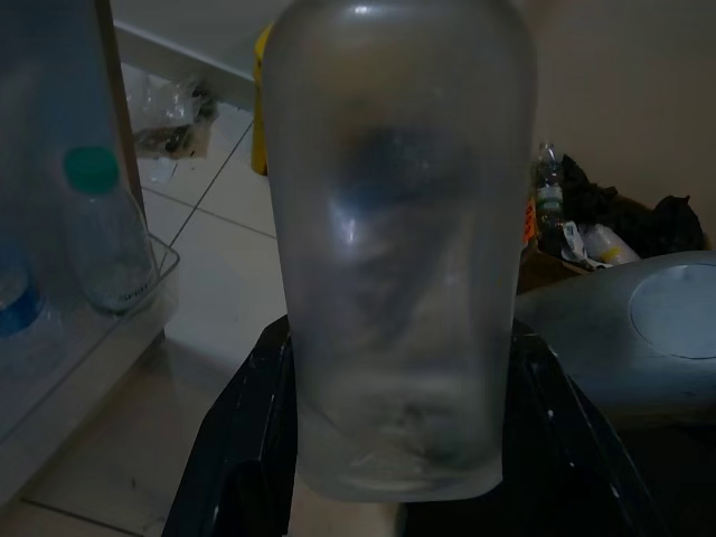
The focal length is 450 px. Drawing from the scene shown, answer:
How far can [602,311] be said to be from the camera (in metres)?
0.256

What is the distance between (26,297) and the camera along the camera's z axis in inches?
12.69

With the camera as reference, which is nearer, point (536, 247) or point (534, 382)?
point (534, 382)

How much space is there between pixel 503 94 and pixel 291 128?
32mm

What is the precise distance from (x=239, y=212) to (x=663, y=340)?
85.8cm

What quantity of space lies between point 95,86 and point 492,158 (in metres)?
0.327

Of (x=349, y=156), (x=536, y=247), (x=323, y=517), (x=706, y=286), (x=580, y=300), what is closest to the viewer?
(x=349, y=156)

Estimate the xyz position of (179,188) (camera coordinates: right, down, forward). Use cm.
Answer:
(-38.1, -17.1, 94.2)

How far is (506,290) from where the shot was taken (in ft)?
0.252

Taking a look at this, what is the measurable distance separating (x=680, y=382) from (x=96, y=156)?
37.0cm

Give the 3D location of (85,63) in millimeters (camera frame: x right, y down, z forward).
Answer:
(-178, -134, 287)

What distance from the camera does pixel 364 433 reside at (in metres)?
0.086

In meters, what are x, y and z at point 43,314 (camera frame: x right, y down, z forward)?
(-0.252, 0.037, 0.351)

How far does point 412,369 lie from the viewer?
0.265ft

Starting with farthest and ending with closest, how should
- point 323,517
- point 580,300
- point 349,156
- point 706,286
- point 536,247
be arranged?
point 536,247
point 323,517
point 580,300
point 706,286
point 349,156

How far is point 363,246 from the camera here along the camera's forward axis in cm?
7.2

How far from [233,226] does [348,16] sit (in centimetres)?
91.6

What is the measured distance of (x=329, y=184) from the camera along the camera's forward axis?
0.069 metres

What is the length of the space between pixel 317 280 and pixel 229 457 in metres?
0.030

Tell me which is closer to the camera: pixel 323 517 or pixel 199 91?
pixel 323 517

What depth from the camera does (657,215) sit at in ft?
3.206

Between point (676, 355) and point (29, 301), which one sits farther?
point (29, 301)

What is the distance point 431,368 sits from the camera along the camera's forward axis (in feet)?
0.264
